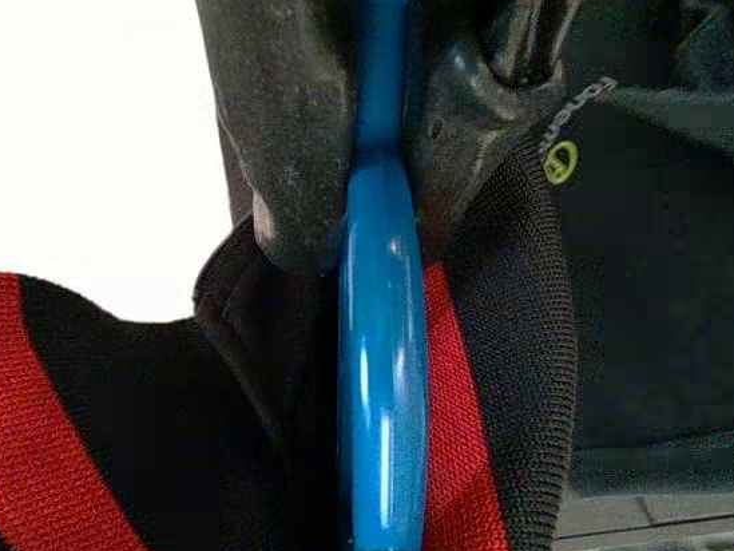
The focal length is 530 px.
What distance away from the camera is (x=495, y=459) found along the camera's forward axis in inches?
3.13

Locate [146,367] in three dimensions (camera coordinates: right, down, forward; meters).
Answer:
(-0.037, 0.015, 0.087)

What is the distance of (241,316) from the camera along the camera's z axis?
0.304 feet

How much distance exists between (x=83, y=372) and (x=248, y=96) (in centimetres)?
5.0

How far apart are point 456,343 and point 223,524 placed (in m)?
0.046

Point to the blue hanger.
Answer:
[377, 399]

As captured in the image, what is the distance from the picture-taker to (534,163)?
3.96 inches

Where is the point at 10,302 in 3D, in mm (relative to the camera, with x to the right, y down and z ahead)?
(-51, 4, 74)

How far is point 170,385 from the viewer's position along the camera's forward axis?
0.088 meters

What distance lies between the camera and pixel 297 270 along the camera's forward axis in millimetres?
91

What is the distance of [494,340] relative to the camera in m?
0.089

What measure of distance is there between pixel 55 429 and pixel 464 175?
0.211 ft

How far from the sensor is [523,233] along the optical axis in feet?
0.310

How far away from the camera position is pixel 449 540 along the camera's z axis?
7.4cm

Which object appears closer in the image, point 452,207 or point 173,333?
point 452,207

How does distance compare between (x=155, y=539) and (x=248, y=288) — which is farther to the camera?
(x=248, y=288)

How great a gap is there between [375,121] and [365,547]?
53 millimetres

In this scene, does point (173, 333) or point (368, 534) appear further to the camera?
point (173, 333)
